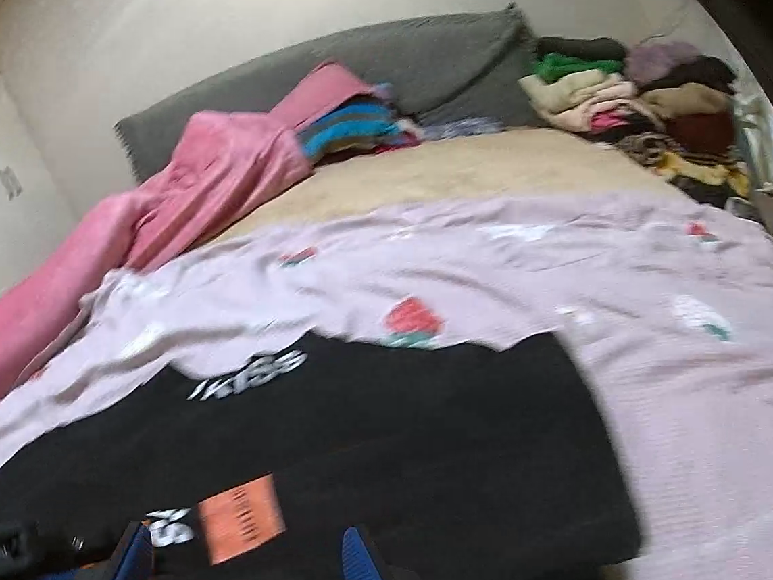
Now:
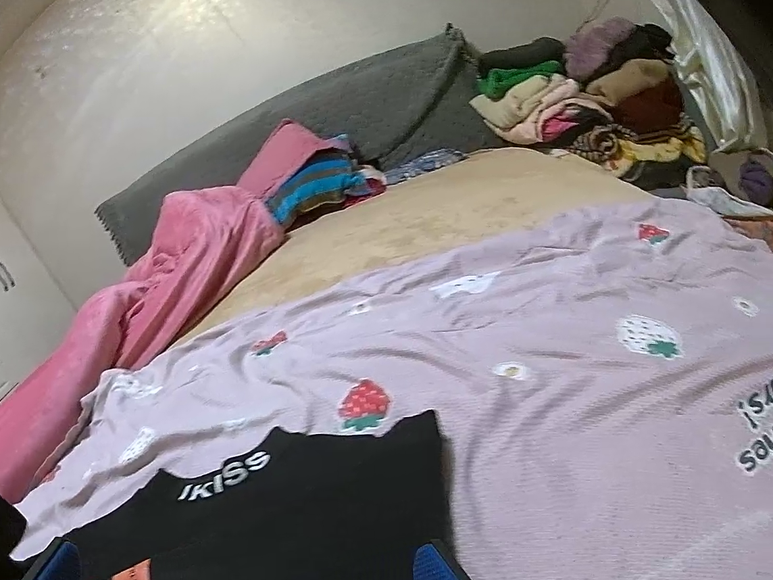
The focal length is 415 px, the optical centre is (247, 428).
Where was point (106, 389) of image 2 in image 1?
[109, 289]
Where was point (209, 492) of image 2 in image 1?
[227, 391]
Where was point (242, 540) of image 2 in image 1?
[270, 445]
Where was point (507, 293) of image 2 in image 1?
[561, 247]
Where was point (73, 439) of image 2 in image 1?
[68, 338]
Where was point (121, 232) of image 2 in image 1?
[139, 149]
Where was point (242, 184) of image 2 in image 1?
[274, 114]
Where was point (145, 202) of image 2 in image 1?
[166, 124]
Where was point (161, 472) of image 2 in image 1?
[169, 368]
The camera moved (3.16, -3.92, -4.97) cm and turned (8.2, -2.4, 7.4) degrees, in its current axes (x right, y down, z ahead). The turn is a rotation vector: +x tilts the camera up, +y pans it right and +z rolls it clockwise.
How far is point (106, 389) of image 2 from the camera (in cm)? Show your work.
Match in image 1: (109, 289)
Lens distortion: too large to triangulate
Estimated depth: about 79.2 cm
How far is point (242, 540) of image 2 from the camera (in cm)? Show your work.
Match in image 1: (270, 445)
Lens distortion: small
Without the rotation = (270, 445) rotated by (-8.2, 2.4, -7.4) degrees = (294, 501)
Shift in x = 294 - 242 = 52 px
Pixels from centre = 294 - 247 = 47 px
Depth = (focal length * move right - pixels from centre * move ahead) / shift = (415 * 3.16 - 47 * (-4.97)) / 52 = (1311.4 - (-233.59)) / 52 = 1544.99 / 52 = 29.7 cm
